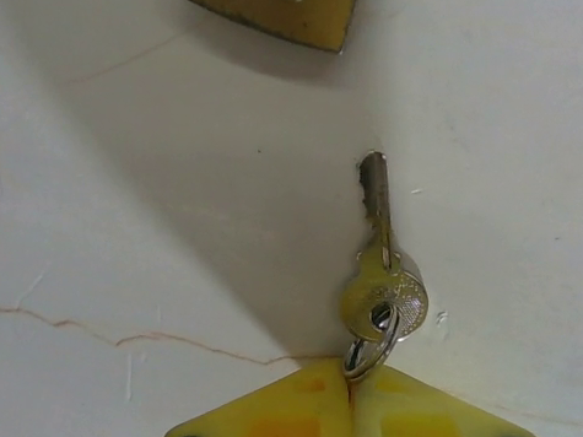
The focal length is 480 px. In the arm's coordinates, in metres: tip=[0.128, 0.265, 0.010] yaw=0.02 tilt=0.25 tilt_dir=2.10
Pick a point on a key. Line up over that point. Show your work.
Key: at (387, 282)
Spot straight below the gripper: (351, 384)
Gap right in the picture: about 0.006 m
Gap up in the picture: about 0.023 m
Picture right, in the arm's axes = (cos(yaw), sin(yaw)) = (cos(0.02), sin(0.02)) = (1.000, 0.020)
Picture up, in the arm's axes = (-sin(yaw), cos(yaw)) = (-0.020, 1.000)
Move = gap right * picture right + gap up * picture up = 0.006 * (1.000, 0.020) + 0.023 * (-0.020, 1.000) = (0.006, 0.023) m
Target = tip + move = (0.128, 0.265) + (0.006, 0.023) = (0.134, 0.288) m
Length of the move = sqrt(0.006^2 + 0.023^2) = 0.024 m
Lined up already (within 0.02 m)? 0.024 >= 0.02, so no
